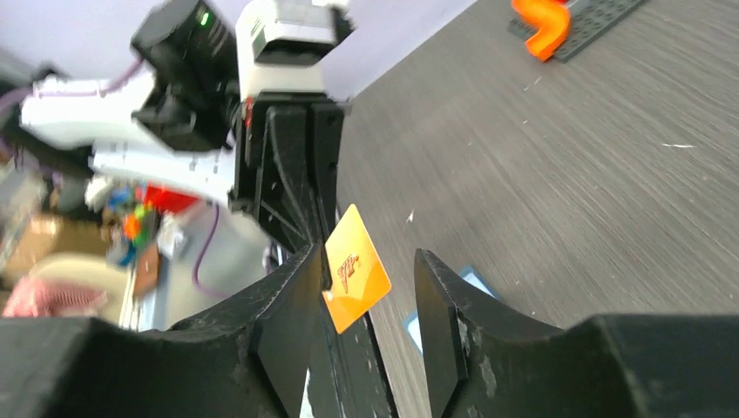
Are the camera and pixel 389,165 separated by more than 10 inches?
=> Yes.
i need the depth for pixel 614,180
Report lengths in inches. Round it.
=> 15
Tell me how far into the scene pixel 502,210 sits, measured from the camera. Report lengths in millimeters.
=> 436
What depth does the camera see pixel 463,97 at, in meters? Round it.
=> 0.56
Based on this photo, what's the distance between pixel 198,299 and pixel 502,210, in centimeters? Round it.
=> 56
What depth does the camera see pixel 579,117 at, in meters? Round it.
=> 0.44
